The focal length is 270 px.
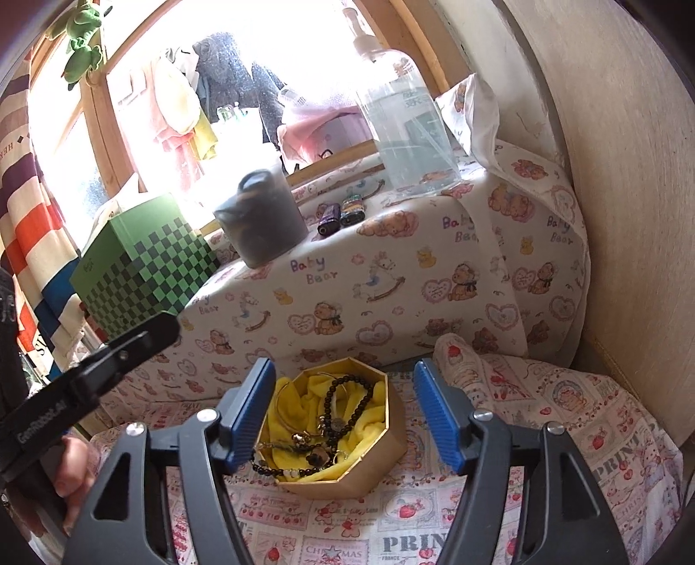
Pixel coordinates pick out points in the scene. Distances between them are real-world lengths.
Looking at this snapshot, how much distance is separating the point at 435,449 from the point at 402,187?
0.232 m

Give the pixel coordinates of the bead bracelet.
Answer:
(348, 391)

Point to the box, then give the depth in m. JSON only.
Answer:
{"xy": [348, 483], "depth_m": 0.142}

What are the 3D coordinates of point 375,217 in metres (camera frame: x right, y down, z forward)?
(0.024, -0.064, 0.214)

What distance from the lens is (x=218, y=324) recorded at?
26.5 cm

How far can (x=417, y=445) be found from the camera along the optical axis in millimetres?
179

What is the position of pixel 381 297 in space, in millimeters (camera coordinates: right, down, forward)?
(31, 3, 236)

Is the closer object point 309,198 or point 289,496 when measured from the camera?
point 289,496

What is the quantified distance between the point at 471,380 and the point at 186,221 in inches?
14.43

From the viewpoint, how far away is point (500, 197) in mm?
181

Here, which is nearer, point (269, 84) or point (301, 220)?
point (301, 220)

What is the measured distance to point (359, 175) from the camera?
0.291 m

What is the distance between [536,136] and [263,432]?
378 millimetres

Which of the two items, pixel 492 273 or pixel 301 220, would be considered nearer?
pixel 492 273

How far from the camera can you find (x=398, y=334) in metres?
0.254

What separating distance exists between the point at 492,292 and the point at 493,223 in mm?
59

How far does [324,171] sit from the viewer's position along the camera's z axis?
321mm

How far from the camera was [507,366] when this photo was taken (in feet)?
0.706

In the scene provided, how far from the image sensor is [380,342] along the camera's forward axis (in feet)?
0.855
